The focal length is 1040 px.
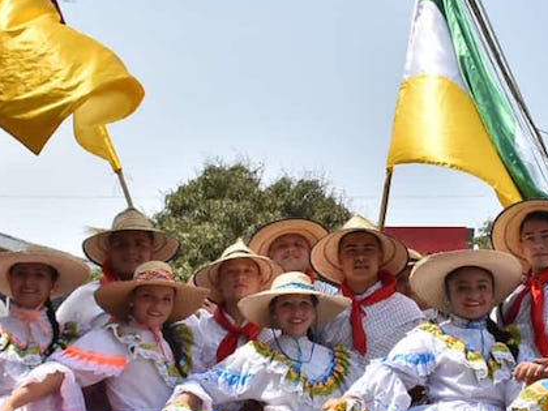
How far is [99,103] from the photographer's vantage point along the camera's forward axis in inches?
230

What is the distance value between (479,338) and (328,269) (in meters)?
1.19

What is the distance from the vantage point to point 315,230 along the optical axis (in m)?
5.94

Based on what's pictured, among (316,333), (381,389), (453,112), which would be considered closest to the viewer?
(381,389)

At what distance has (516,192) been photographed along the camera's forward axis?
19.4ft

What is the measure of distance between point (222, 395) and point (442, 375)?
960 millimetres

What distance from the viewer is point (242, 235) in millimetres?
20767

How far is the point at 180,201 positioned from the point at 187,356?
663 inches

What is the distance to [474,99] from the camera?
6.38 meters

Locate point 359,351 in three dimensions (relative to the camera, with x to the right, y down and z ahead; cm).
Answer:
(40, 69, 487)

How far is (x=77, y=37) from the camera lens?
6.03m

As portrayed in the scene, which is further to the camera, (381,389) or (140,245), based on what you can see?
(140,245)

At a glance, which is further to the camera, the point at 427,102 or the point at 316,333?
the point at 427,102

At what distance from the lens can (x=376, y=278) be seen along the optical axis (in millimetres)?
5198

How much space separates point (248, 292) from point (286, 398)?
1001 millimetres

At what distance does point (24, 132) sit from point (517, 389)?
3.09 m

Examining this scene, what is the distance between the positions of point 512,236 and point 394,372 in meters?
1.03

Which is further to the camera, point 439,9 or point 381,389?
point 439,9

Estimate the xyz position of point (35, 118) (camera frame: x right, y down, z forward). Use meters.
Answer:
(-1.24, -0.46, 5.87)

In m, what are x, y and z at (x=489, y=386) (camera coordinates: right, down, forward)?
(0.88, 0.74, 4.18)

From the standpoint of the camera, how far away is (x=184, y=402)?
429 cm

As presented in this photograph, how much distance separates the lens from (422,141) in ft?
19.4

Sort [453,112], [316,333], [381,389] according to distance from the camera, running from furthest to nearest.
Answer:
1. [453,112]
2. [316,333]
3. [381,389]
